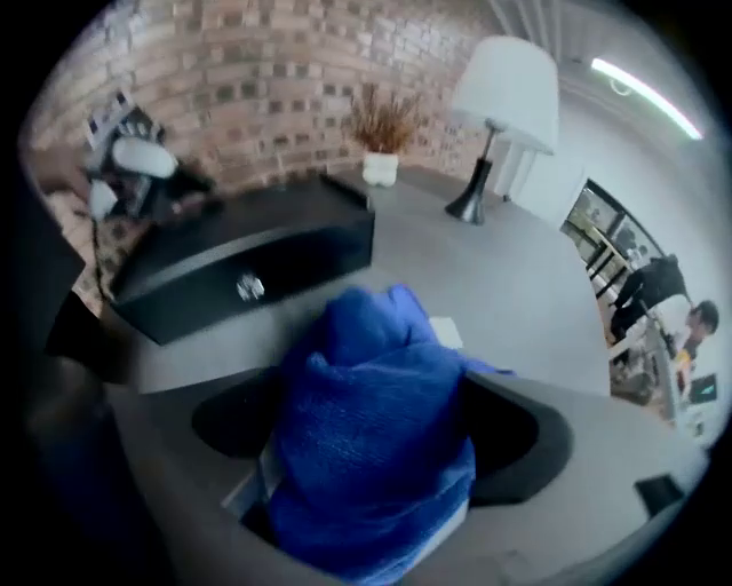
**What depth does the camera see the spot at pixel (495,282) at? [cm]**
The depth is 20.4 centimetres.

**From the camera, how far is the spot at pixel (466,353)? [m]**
The camera is 0.137 metres from the spot at pixel (466,353).

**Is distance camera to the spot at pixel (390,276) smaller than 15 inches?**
yes

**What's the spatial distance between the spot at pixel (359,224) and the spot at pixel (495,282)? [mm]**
Looks like 195 millimetres.

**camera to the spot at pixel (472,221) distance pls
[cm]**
Maybe 31.9 centimetres.

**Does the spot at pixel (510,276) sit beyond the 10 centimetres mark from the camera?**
yes

